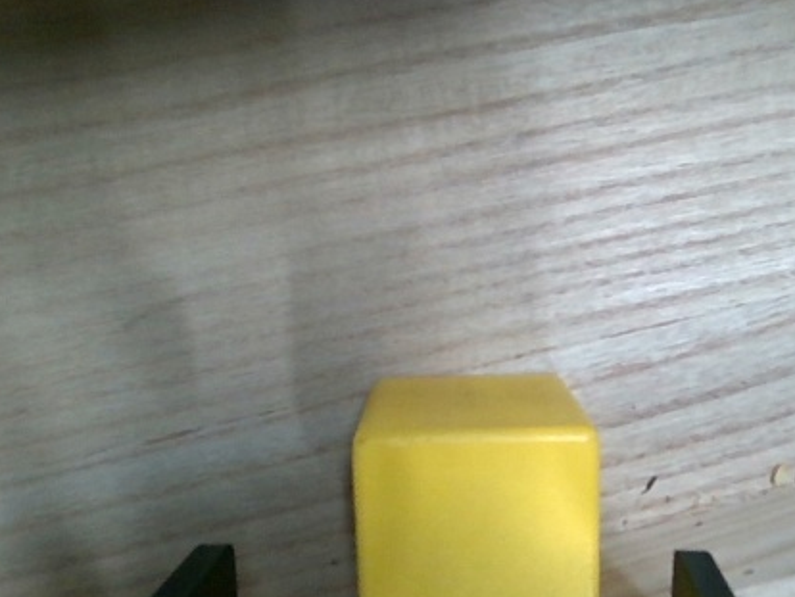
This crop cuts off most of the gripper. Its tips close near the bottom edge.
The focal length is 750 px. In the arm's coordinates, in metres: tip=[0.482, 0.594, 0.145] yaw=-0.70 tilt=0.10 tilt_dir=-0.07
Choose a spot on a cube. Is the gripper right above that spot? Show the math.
Cube: pixel (477, 519)
Going straight down, the gripper lands at: (460, 569)
Offset right in the picture ≈ 0.004 m
Offset up in the picture ≈ 0.017 m
Picture right, in the arm's axes = (cos(yaw), sin(yaw)) = (cos(-0.70), sin(-0.70)) = (0.765, -0.644)
Picture up, in the arm's axes = (-sin(yaw), cos(yaw)) = (0.644, 0.765)
Move = offset right * picture right + offset up * picture up = 0.004 * (0.765, -0.644) + 0.017 * (0.644, 0.765) = (0.014, 0.010) m
New position = tip + move = (0.482, 0.594) + (0.014, 0.010) = (0.496, 0.604) m
Distance to move = sqrt(0.014^2 + 0.010^2) = 0.017 m
Lined up (within 0.02 m)? 0.017 < 0.02, so yes
